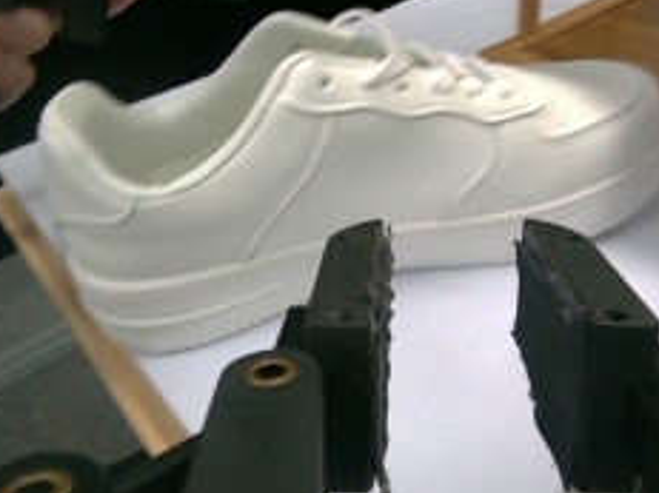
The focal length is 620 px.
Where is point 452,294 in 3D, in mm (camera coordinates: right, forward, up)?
(54, 266, -21)

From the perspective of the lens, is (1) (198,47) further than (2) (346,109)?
Yes

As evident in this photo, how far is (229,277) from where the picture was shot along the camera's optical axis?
0.853 feet

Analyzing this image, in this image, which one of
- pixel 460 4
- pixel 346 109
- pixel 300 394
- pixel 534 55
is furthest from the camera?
pixel 460 4

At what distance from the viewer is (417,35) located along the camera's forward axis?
49.4cm

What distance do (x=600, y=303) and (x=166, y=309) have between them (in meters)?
0.21

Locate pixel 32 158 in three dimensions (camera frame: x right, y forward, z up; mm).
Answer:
(-191, 426, 58)

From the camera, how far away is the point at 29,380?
4.055 feet

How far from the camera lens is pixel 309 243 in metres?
0.26

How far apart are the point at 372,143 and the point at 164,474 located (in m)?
0.19

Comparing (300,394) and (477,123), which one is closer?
(300,394)

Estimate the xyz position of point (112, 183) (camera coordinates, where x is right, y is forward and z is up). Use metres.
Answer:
(-0.080, 0.243, 0.024)

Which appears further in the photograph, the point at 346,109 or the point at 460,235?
the point at 460,235

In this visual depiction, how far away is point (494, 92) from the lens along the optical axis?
252 millimetres

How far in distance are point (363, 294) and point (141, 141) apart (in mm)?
233

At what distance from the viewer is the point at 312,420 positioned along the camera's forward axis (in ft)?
0.21

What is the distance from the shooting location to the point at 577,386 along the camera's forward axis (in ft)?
0.26

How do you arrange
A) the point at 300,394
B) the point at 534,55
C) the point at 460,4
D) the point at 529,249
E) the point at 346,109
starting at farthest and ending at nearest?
the point at 460,4 → the point at 534,55 → the point at 346,109 → the point at 529,249 → the point at 300,394

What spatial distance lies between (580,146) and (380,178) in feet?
0.28

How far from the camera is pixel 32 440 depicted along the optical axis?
1.13 m

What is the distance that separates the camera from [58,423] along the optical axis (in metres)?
1.15

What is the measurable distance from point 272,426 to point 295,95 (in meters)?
0.19

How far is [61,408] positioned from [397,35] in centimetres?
97.0
